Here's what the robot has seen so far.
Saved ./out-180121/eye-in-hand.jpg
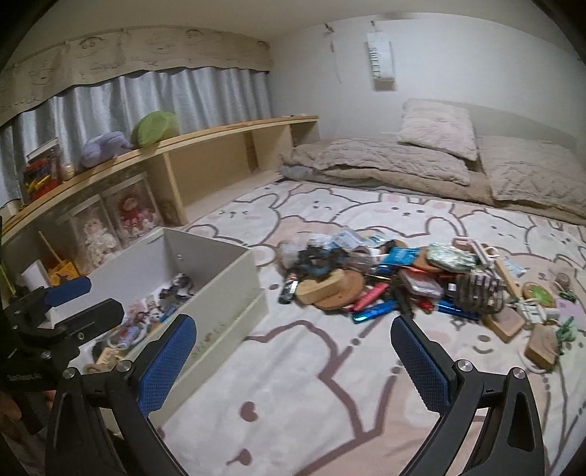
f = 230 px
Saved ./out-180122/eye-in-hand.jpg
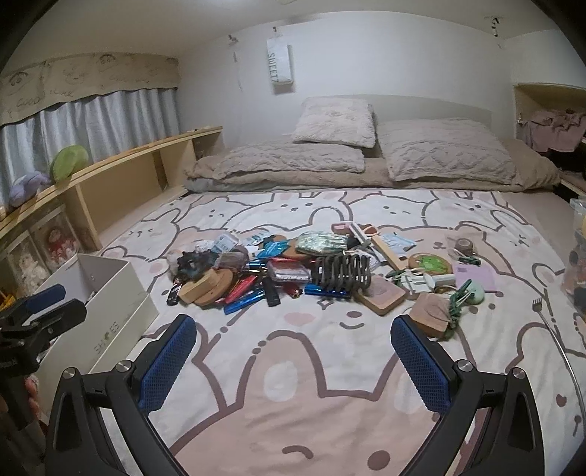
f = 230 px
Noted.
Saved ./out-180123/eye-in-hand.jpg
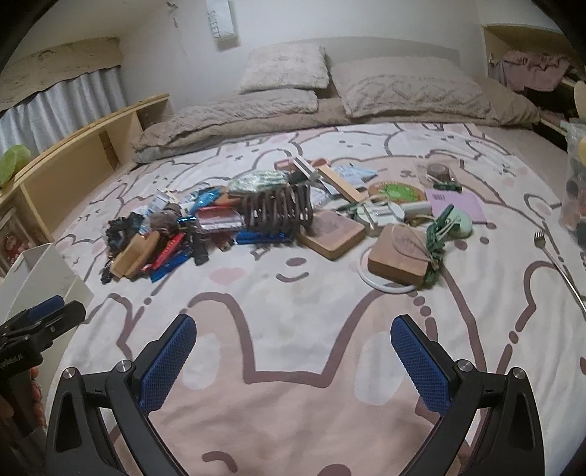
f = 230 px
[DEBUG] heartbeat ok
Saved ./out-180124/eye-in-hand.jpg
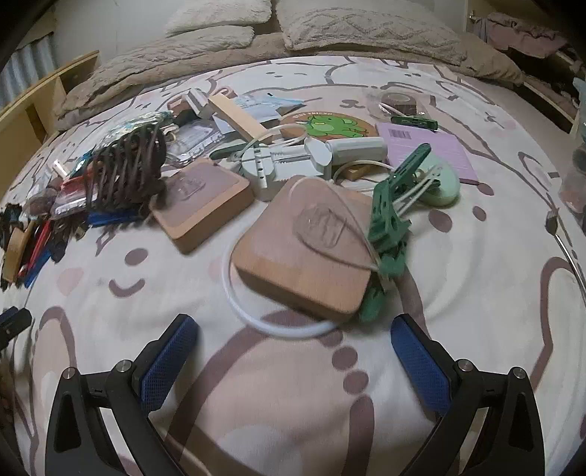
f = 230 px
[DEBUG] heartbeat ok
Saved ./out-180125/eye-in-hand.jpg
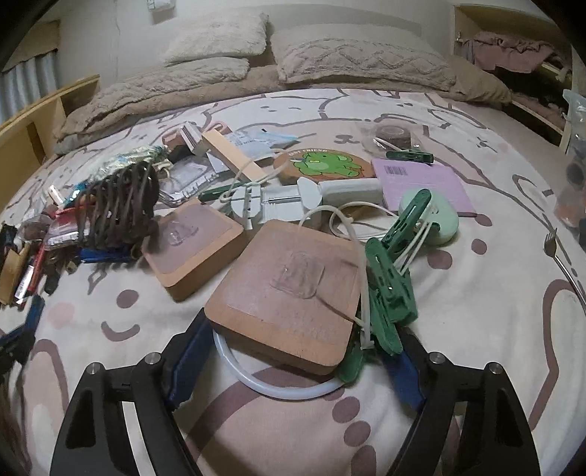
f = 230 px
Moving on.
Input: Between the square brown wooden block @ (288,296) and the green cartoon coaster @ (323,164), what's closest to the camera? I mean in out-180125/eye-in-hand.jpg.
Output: the square brown wooden block
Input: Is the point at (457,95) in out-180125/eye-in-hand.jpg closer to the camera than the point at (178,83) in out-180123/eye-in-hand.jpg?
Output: yes
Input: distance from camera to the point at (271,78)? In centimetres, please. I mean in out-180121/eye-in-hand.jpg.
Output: approximately 130 cm
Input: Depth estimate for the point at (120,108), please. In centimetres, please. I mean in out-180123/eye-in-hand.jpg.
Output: approximately 97 cm
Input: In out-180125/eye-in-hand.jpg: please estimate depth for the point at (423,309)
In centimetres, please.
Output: approximately 11 cm
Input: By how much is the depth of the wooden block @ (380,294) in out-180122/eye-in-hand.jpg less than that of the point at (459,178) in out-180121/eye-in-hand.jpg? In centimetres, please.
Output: 35 cm
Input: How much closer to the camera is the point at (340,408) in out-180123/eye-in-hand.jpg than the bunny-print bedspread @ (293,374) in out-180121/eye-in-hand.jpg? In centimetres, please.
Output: 13 cm
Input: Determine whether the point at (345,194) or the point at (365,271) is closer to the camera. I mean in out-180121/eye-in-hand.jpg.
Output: the point at (365,271)
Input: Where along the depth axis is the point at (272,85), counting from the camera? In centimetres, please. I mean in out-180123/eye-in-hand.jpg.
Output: approximately 81 cm
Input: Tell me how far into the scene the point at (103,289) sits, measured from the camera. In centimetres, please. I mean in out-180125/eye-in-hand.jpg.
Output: approximately 13 cm
